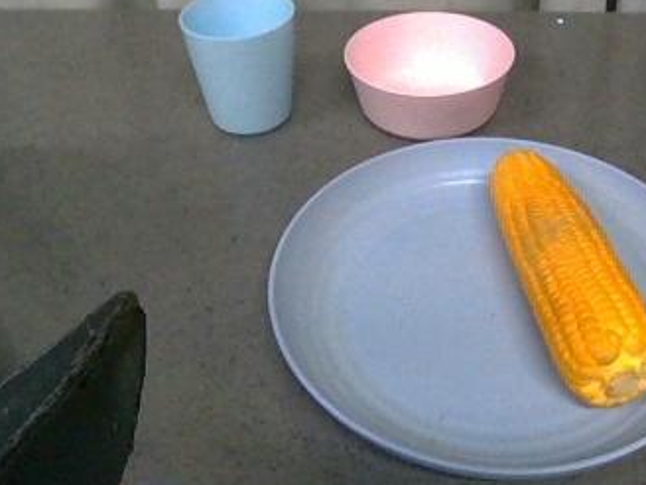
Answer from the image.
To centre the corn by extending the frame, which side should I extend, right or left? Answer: right
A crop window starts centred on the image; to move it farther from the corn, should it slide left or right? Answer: left
